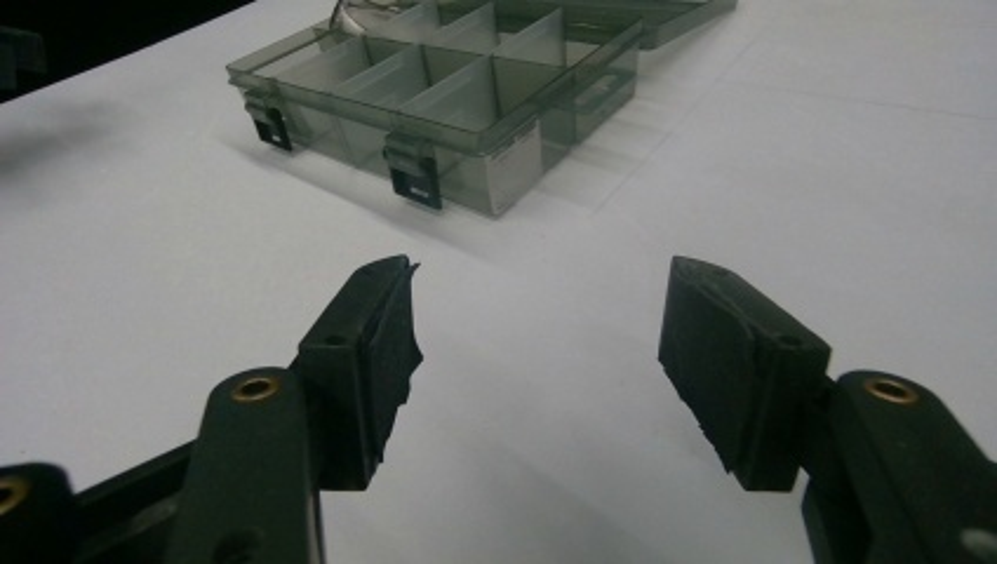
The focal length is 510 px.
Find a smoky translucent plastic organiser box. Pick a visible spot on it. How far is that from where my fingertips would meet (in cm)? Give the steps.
Where the fingertips would meet: pixel (537, 311), depth ≈ 11.2 cm
Smoky translucent plastic organiser box: pixel (452, 99), depth ≈ 23.5 cm
Forward = object depth - fingertip depth = 23.5 - 11.2 = 12.3 cm
Right of the fingertips ≈ -2.9 cm
Down from the fingertips ≈ -9.0 cm
Total distance = sqrt(forward^2 + right^2 + down^2) = sqrt(12.3^2 + (-2.9)^2 + (-9.0)^2) = 15.5 cm
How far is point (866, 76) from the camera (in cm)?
25.9
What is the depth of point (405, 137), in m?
0.210
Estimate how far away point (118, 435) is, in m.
0.168
